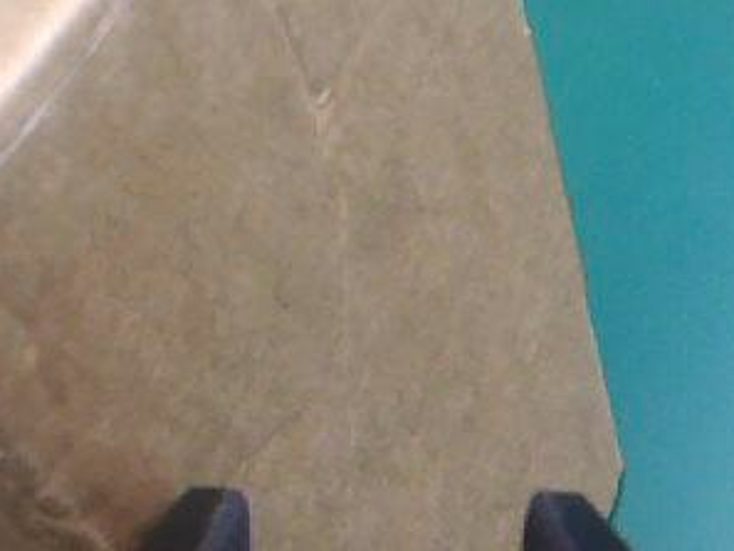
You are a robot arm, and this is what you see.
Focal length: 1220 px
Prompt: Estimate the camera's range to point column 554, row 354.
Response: 8.4in

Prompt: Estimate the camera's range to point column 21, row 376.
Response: 3.8in

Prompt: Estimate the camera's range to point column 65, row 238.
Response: 3.8in

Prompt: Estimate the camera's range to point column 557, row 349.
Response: 8.4in

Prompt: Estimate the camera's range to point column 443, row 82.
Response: 6.0in

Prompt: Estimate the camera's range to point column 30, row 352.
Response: 3.8in

